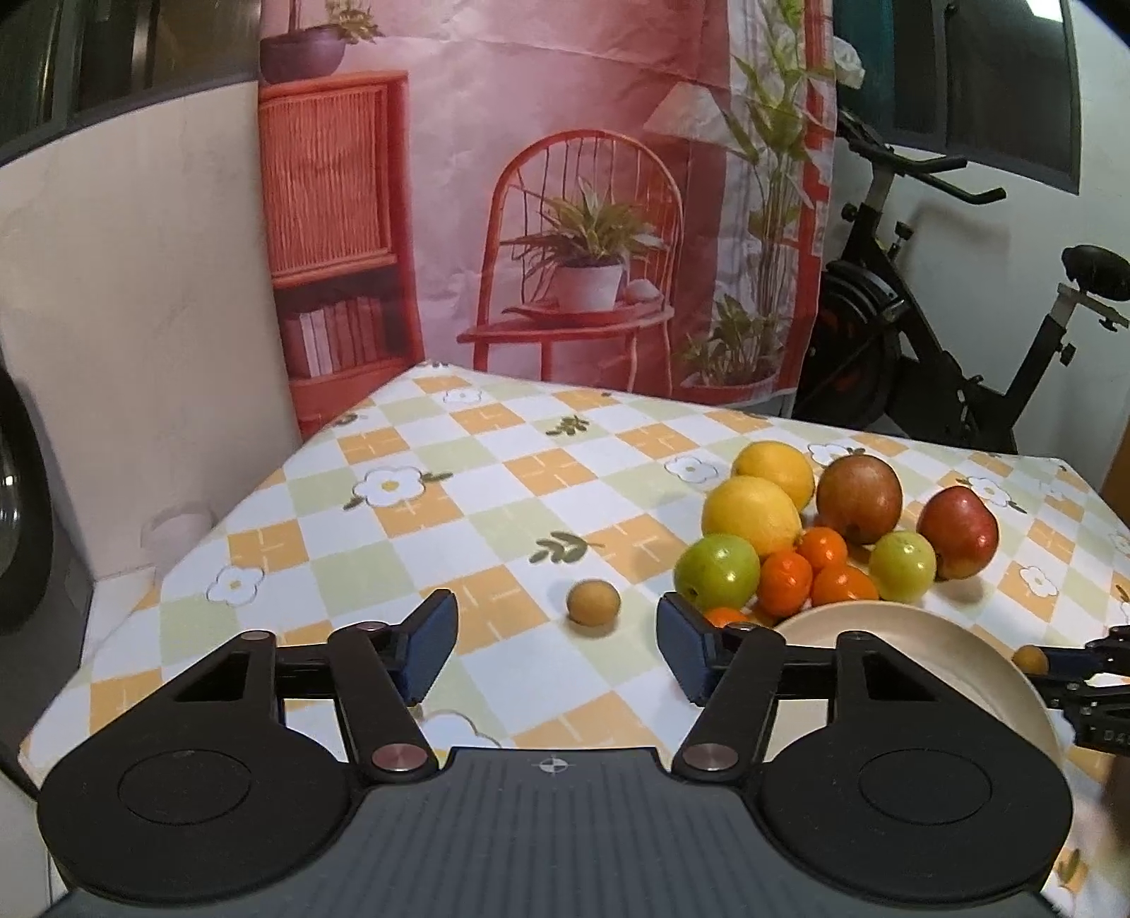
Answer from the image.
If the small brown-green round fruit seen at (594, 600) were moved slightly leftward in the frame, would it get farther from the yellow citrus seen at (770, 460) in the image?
yes

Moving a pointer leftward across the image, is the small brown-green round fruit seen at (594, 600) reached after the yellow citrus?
yes

